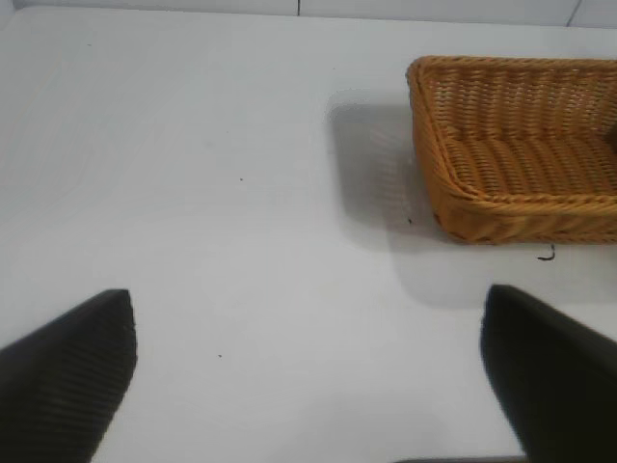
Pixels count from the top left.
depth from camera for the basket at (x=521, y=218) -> 15 in.
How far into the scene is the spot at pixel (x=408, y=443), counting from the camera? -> 13 in.
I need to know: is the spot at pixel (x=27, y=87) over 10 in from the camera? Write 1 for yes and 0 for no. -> 1
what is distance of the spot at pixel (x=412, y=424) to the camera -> 14 in.
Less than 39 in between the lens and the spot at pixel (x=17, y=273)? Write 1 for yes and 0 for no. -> 1
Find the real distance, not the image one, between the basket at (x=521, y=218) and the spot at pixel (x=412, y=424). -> 7 in.
